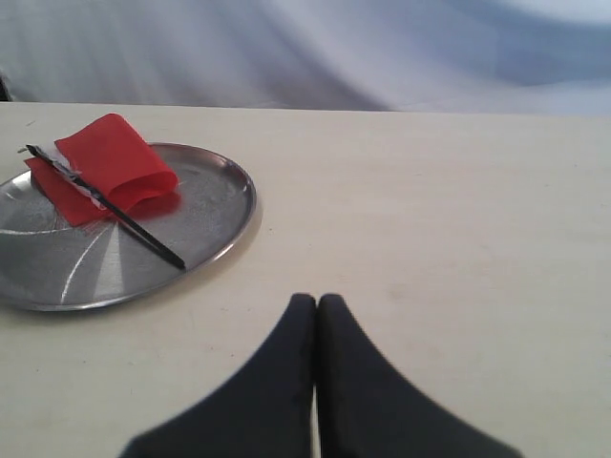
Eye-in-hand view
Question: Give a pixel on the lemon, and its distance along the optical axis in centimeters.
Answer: not in this picture

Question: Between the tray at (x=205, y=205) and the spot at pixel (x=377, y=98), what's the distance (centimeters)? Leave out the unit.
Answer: 44.0

